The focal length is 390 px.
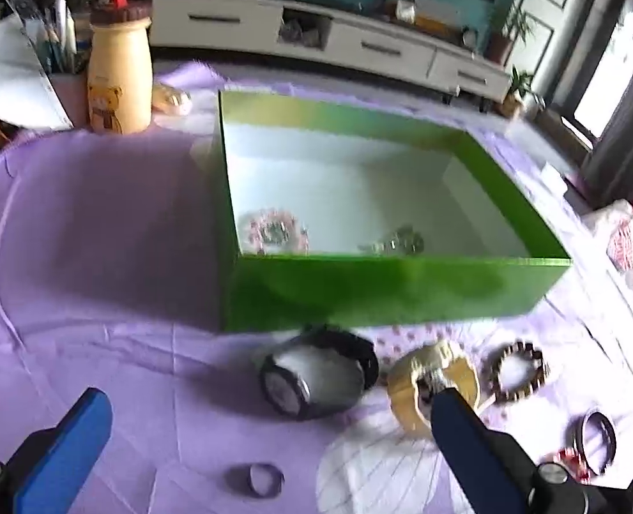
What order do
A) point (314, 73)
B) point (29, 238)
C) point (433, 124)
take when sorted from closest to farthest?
point (29, 238) → point (433, 124) → point (314, 73)

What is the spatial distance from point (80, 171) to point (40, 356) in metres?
0.19

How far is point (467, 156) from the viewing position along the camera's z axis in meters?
0.41

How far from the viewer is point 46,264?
23.1cm

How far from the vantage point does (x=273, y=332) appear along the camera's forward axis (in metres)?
0.25

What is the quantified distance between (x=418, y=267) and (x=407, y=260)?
0.01 m

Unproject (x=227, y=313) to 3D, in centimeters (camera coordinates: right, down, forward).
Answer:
(-5.2, 3.3, 22.6)

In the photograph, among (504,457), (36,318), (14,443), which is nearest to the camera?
(504,457)

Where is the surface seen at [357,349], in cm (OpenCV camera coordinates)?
(2.7, 5.9, 24.6)

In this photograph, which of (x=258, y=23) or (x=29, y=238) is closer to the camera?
(x=29, y=238)

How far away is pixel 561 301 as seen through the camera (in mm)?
367

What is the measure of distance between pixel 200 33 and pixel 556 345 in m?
1.83

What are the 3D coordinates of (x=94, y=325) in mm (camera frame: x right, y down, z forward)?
(-136, 42, 213)

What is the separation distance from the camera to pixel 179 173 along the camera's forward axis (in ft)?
1.11

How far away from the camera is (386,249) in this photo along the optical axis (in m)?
0.34

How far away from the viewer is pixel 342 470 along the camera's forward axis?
19.7 centimetres

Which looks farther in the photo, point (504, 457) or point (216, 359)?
point (216, 359)

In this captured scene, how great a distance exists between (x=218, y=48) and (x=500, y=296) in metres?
1.80

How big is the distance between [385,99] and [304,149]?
1.69m

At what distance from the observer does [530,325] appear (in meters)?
0.33

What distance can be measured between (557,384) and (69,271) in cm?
40.2

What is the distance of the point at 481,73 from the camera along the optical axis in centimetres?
199.9

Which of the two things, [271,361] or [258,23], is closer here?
[271,361]
